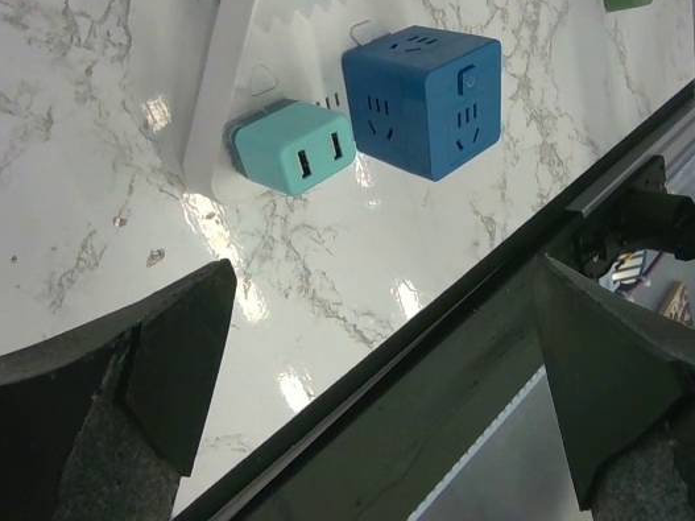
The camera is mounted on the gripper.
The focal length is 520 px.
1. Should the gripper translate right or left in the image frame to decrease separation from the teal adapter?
left
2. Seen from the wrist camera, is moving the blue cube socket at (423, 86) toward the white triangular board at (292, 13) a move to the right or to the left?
left
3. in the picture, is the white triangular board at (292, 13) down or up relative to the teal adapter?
up
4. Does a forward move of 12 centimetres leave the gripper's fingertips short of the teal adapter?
no
